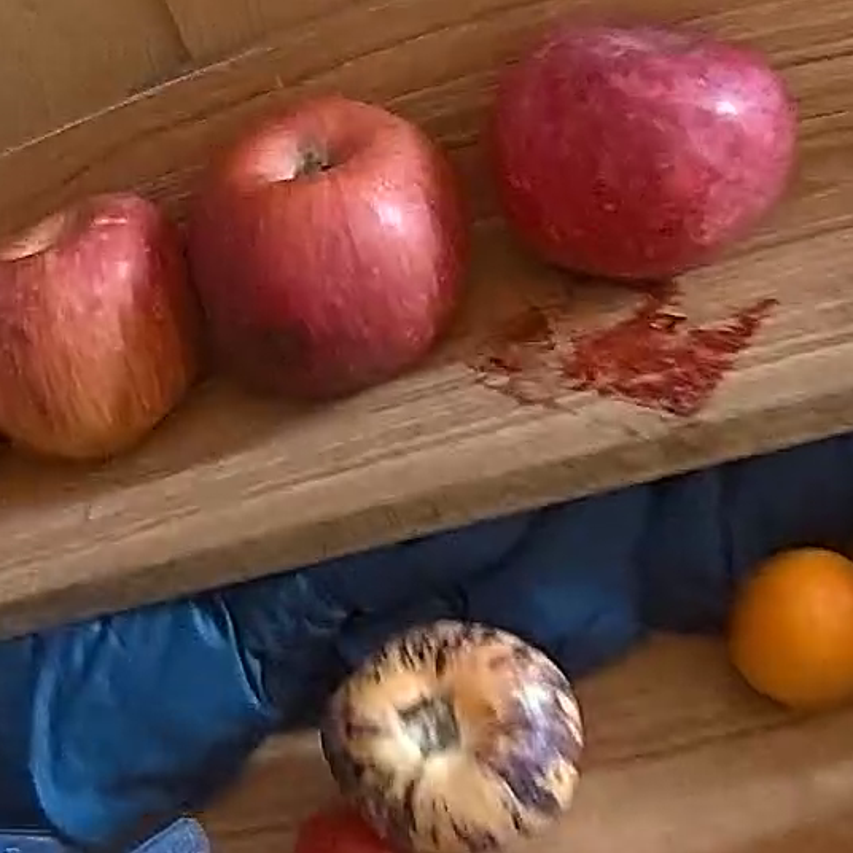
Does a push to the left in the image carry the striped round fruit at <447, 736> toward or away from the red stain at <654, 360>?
away from
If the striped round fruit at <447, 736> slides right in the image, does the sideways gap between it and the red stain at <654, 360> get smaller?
yes
